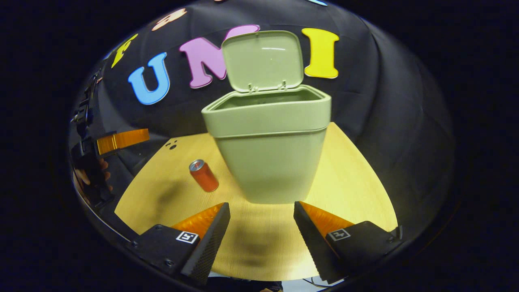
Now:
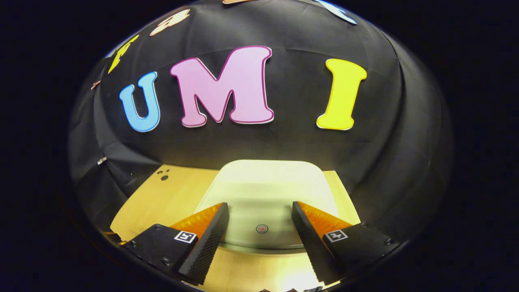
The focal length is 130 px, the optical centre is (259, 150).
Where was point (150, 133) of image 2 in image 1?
[159, 103]
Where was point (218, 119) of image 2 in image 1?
[222, 76]
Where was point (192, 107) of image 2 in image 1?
[199, 71]
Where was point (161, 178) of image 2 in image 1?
[169, 148]
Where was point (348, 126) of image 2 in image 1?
[334, 75]
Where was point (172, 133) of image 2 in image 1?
[180, 98]
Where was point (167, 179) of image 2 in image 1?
[175, 147]
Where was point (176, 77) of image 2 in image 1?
[184, 52]
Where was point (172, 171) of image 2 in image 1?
[180, 140]
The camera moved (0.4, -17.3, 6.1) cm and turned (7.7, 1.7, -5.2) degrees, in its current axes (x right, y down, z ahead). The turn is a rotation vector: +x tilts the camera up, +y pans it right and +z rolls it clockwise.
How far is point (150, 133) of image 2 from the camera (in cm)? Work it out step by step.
Same point in image 1: (159, 103)
Lens distortion: too large to triangulate
Estimated depth: about 49.2 cm
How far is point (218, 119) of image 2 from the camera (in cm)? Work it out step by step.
Same point in image 1: (222, 76)
Lens distortion: too large to triangulate
Estimated depth: about 44.1 cm
